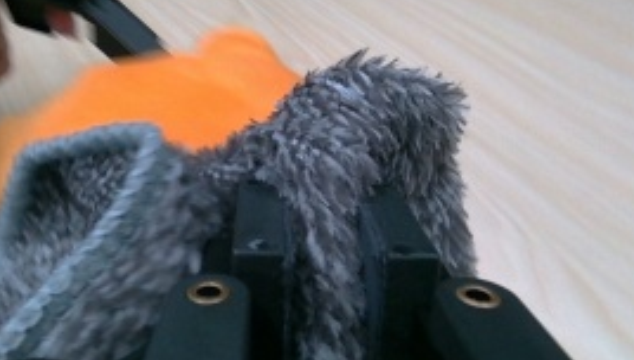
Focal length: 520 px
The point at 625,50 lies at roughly 0.341 metres from the camera.
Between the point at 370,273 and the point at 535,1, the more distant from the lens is the point at 535,1.
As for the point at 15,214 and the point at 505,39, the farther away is the point at 505,39.
